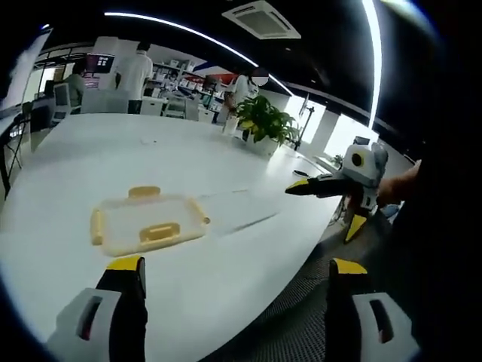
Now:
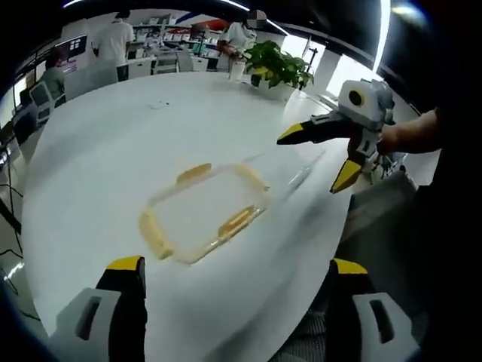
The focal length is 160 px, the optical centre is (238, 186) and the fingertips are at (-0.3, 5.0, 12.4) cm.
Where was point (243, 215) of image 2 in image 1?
[165, 229]
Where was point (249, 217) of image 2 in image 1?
[176, 236]
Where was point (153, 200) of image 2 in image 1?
[106, 202]
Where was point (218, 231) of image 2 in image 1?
[140, 236]
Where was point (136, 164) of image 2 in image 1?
[109, 177]
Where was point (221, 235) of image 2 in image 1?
[143, 241]
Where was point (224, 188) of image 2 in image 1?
[166, 212]
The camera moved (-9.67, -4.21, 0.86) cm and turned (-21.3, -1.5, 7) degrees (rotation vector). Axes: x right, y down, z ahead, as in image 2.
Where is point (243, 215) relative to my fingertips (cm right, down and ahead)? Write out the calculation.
Same point in image 1: (165, 229)
Lens distortion: too large to triangulate
Estimated depth: about 19.6 cm
Right of the camera = (x - centre x) * depth / focal length = (243 - 238) * 19.6 / 160 = 0.6 cm
Down from the camera = (y - centre y) * depth / focal length = (215 - 186) * 19.6 / 160 = 3.6 cm
From the fingertips = (right, down, depth) - fingertips = (0.6, 3.6, 19.6) - (-0.3, 5.0, 12.4) = (0.9, -1.4, 7.2) cm
If I closed now, would that point be between the fingertips? no
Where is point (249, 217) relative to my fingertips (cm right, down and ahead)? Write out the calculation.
Same point in image 1: (176, 236)
Lens distortion: too large to triangulate
Estimated depth: about 22.0 cm
Right of the camera = (x - centre x) * depth / focal length = (249 - 238) * 22.0 / 160 = 1.5 cm
Down from the camera = (y - centre y) * depth / focal length = (217 - 186) * 22.0 / 160 = 4.3 cm
From the fingertips = (right, down, depth) - fingertips = (1.5, 4.3, 22.0) - (-0.3, 5.0, 12.4) = (1.8, -0.7, 9.6) cm
If I closed now, would that point be between the fingertips? no
